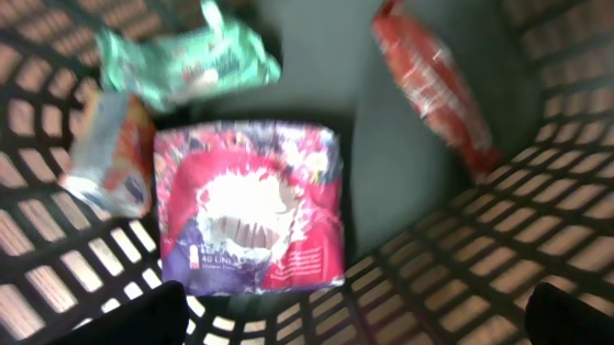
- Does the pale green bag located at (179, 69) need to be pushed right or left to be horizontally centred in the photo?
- Right
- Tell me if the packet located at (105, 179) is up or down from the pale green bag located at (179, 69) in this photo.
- Down
